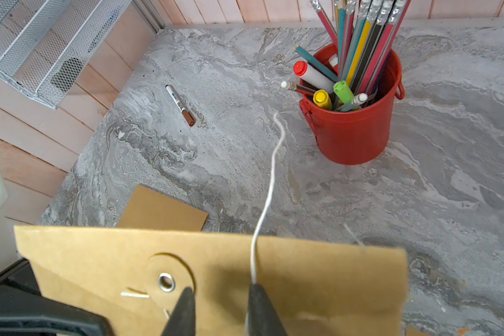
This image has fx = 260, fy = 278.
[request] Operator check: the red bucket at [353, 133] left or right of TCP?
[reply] Right, judging by the image.
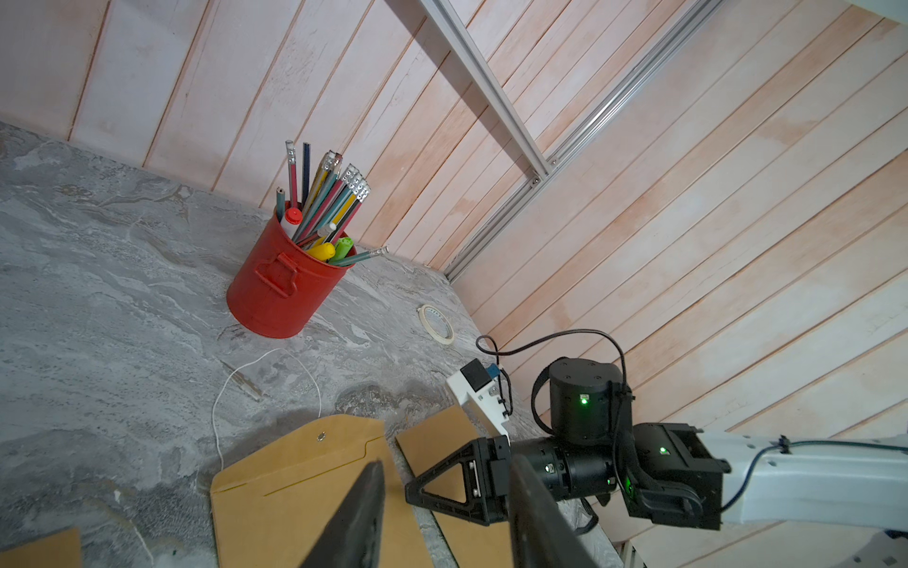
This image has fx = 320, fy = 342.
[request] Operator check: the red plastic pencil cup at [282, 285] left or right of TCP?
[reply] Left, judging by the image.
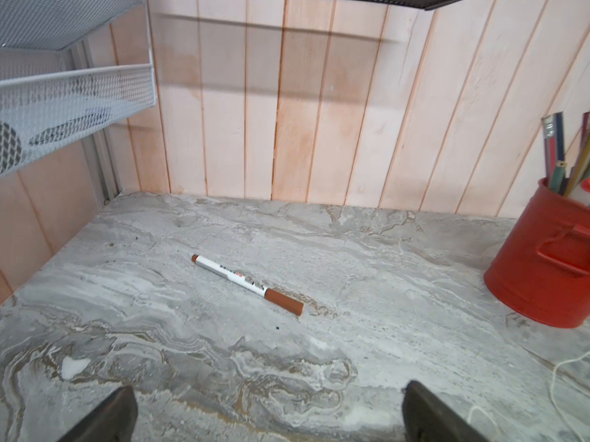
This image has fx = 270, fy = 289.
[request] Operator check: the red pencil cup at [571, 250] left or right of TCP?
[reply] Right, judging by the image.
